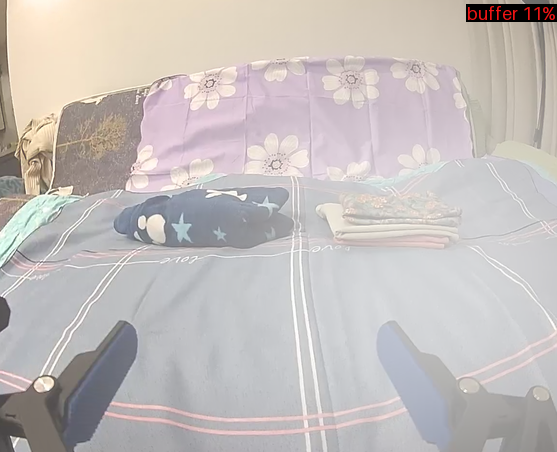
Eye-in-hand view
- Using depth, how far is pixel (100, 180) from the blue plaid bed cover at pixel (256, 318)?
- about 111.7 centimeters
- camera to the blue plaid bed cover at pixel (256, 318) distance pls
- about 33.8 centimeters
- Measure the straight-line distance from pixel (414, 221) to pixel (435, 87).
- about 99.2 centimeters
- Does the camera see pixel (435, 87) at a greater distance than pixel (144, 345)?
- yes
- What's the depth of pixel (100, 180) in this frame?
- about 111.1 centimeters
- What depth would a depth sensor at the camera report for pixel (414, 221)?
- about 44.6 centimeters
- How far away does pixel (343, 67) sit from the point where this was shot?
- about 110.2 centimeters
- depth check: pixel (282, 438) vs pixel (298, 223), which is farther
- pixel (298, 223)
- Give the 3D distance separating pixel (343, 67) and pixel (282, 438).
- about 126.3 centimeters
